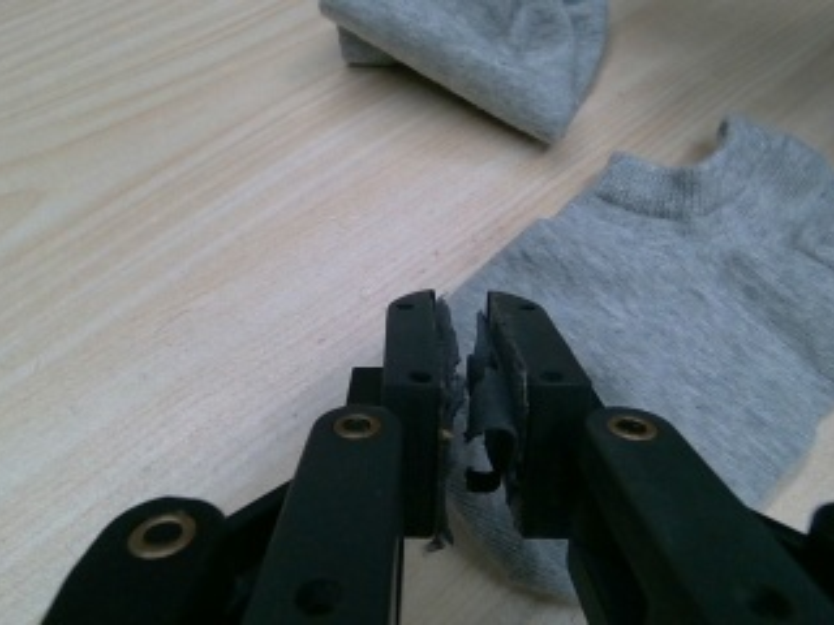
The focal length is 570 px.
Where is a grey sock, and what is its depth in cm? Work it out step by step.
Location: (736, 287)
Endpoints: (583, 193), (817, 420)
Size in the image = sqrt((817 - 583)^2 + (420 - 193)^2) = 326 px
Real size ≈ 7.9 cm
Depth = focal length * real size / size in the image = 570 * 7.9 / 326 = 13.8 cm
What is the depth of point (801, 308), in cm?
13.6
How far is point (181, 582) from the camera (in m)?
0.051
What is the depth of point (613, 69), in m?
0.192
